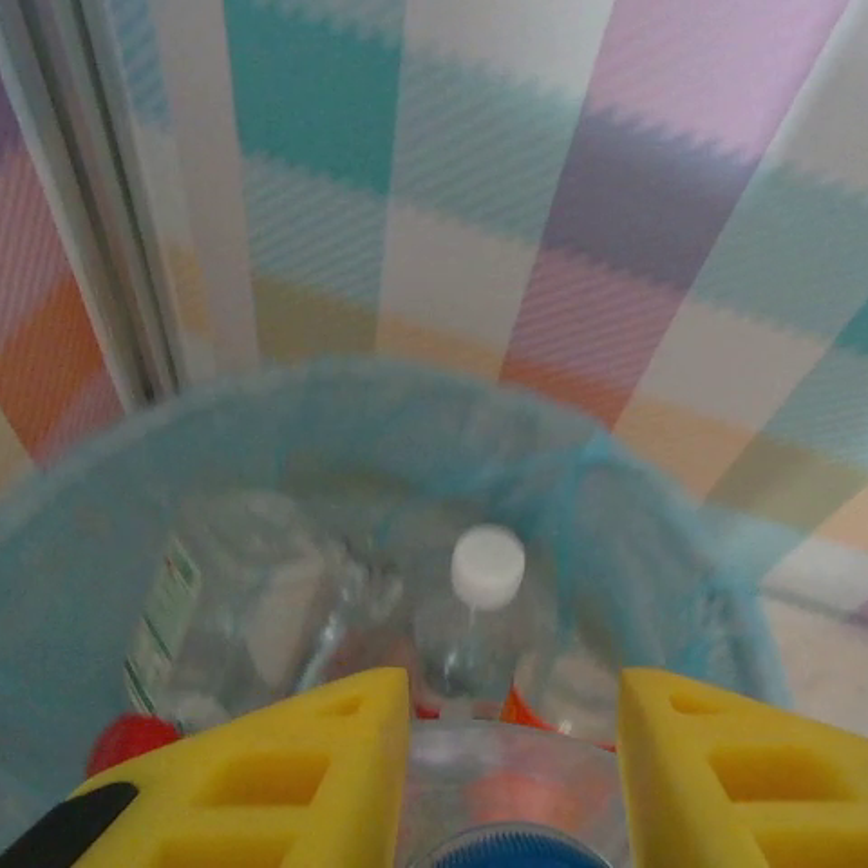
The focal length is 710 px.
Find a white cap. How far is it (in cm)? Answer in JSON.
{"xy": [487, 563], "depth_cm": 30.8}
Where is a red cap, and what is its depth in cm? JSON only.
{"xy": [116, 742], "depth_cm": 24.9}
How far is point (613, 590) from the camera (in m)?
0.299
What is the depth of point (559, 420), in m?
0.283
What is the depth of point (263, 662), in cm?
31.0
